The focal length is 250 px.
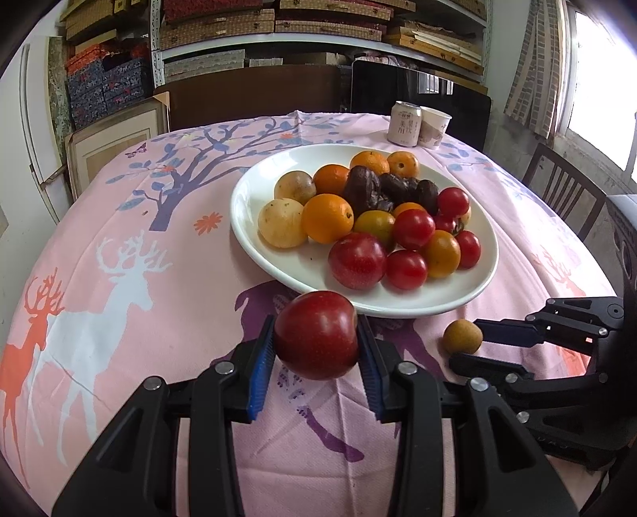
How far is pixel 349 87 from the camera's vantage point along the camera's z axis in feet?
3.216

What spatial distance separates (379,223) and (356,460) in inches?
6.33

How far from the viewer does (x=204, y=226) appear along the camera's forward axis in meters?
0.228

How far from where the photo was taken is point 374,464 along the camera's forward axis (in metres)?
0.097

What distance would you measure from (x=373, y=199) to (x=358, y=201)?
18 millimetres

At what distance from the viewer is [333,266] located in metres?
0.156

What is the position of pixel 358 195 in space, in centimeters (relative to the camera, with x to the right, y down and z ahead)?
(3.4, -5.2, 18.4)

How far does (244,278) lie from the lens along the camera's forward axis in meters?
0.185

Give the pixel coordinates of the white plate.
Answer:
(255, 243)

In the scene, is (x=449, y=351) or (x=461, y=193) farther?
(x=461, y=193)

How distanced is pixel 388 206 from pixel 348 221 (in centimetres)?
7.4

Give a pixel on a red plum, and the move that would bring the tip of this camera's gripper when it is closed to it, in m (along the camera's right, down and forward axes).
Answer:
[317, 335], offset (0.001, -0.006, -0.038)

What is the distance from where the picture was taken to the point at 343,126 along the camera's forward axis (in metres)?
0.492

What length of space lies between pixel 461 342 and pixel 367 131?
493 millimetres

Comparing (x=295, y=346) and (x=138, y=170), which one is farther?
(x=138, y=170)

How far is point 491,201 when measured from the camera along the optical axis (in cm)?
29.9

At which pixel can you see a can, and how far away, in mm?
(404, 122), 403 mm

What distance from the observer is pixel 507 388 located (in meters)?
0.087

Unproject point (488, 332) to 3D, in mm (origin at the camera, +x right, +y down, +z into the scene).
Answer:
(128, 52, 142)

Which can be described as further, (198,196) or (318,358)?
(198,196)
